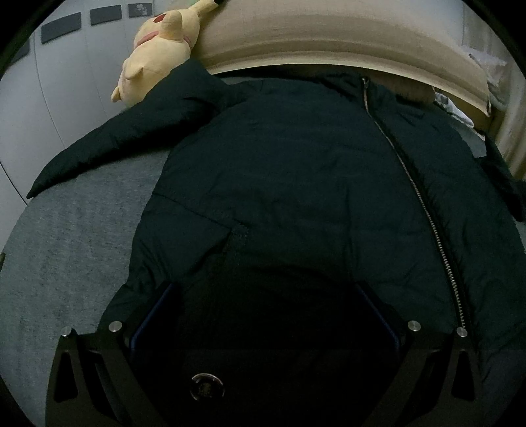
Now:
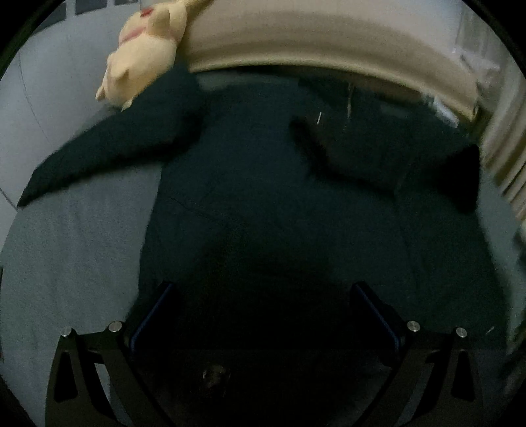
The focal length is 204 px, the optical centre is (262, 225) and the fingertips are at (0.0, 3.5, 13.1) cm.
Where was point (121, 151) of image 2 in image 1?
[129, 138]
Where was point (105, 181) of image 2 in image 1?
[110, 173]
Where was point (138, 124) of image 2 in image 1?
[148, 113]
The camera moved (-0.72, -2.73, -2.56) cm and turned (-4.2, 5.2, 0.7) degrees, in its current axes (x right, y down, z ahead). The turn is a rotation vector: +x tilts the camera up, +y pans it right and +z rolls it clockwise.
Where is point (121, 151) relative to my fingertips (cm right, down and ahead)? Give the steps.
Match in image 1: (129, 138)
Lens distortion: too large to triangulate
Estimated depth ≈ 19.9 cm
Right of the camera ≈ -17.8 cm
Down from the camera ≈ -9.3 cm
From the fingertips = (right, down, depth) - fingertips = (-17.8, -9.3, 19.9) - (0.0, 3.5, 13.1) = (-17.8, -12.8, 6.8) cm
Is that point where the fingertips would close? no
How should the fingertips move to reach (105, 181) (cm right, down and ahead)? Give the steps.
Match in image 1: (110, 173)
Lens distortion: too large to triangulate
Estimated depth ≈ 20.0 cm
Right of the camera ≈ -20.1 cm
Down from the camera ≈ -5.7 cm
From the fingertips = (right, down, depth) - fingertips = (-20.1, -5.7, 20.0) - (0.0, 3.5, 13.1) = (-20.1, -9.2, 6.9) cm
Is that point where the fingertips would close? no
